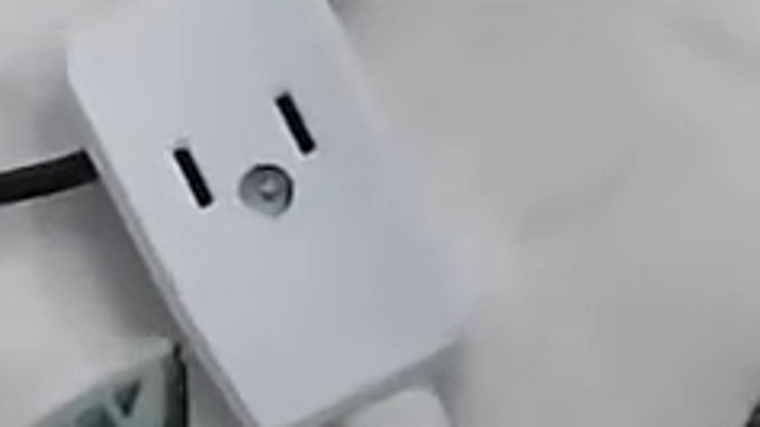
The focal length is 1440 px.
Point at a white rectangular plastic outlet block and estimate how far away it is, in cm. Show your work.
Position in the image: (261, 187)
Edge pixels: (144, 258), (385, 137)
Apparent span = √((385 − 144)² + (258 − 137)²) = 270 px
Physical span ≈ 2.9 cm
Distance = focal length × physical span / apparent span = 1440 × 2.9 / 270 = 15.5 cm
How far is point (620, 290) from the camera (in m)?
0.164
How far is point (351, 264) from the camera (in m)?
0.149
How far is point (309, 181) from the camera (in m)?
0.151
